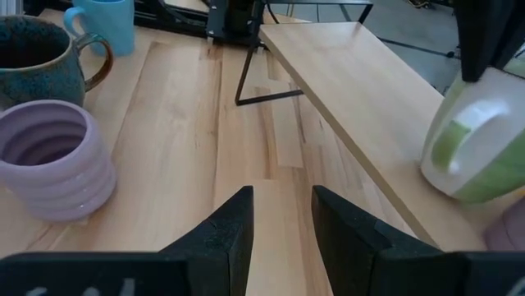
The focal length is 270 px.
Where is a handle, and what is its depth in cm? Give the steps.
Position in the image: (480, 112)
Opposite edges: (435, 166), (493, 101)
Apparent span = √((493 − 435)² + (166 − 101)²) = 87 px
True span ≈ 6.6 cm
Distance = focal length × true span / apparent span = 270 × 6.6 / 87 = 20.5 cm
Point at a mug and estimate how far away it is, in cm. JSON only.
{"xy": [41, 71], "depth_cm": 26.7}
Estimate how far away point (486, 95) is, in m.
0.192
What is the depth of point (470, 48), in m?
0.190
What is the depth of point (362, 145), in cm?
26.4
